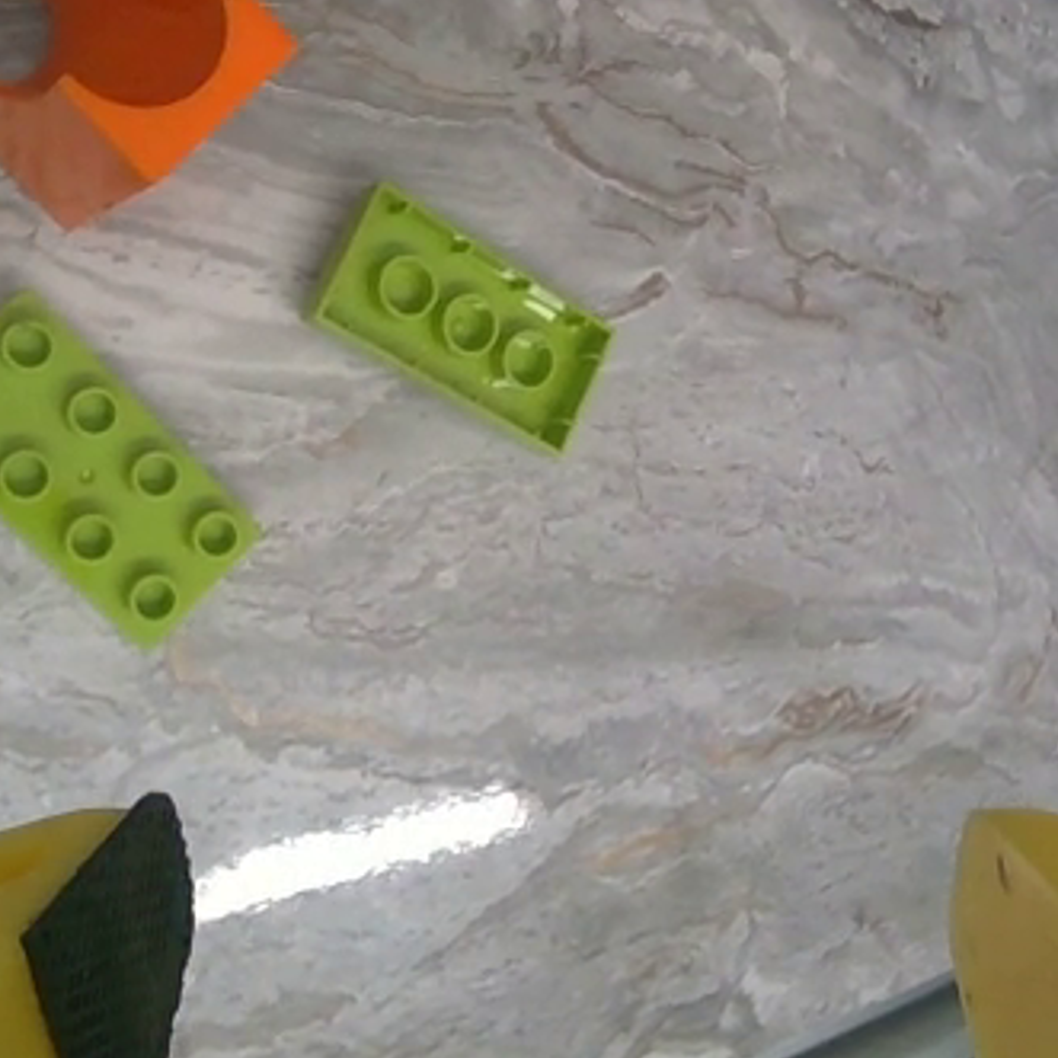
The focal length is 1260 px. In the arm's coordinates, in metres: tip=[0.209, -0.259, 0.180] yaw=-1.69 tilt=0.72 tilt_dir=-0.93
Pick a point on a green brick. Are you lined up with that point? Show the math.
Green brick: pixel (20, 407)
Spot straight below the gripper: (84, 619)
Gap right in the picture ≈ -0.013 m
Gap up in the picture ≈ 0.040 m
Picture right, in the arm's axes = (cos(yaw), sin(yaw)) = (cos(-1.69), sin(-1.69)) = (-0.119, -0.993)
Picture up, in the arm's axes = (-sin(yaw), cos(yaw)) = (0.993, -0.119)
Move = gap right × picture right + gap up × picture up = -0.013 × (-0.119, -0.993) + 0.040 × (0.993, -0.119) = (0.041, 0.008) m
Target = tip + move = (0.209, -0.259) + (0.041, 0.008) = (0.250, -0.251) m
Distance to move = √(0.041² + 0.008²) = 0.042 m
Lined up (within 0.02 m)? 0.042 ≥ 0.02, so no
